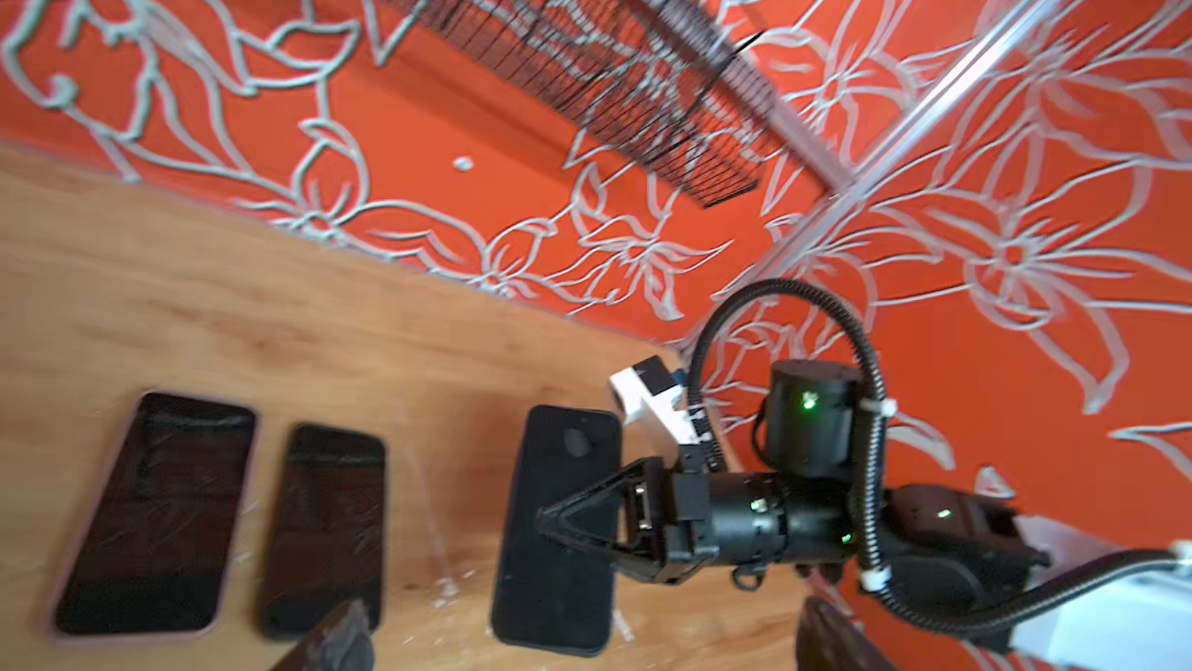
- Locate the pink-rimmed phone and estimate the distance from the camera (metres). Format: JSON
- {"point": [160, 516], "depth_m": 0.289}
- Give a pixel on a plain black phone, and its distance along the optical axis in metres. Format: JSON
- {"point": [328, 523], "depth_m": 0.345}
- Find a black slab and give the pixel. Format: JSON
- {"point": [550, 607]}
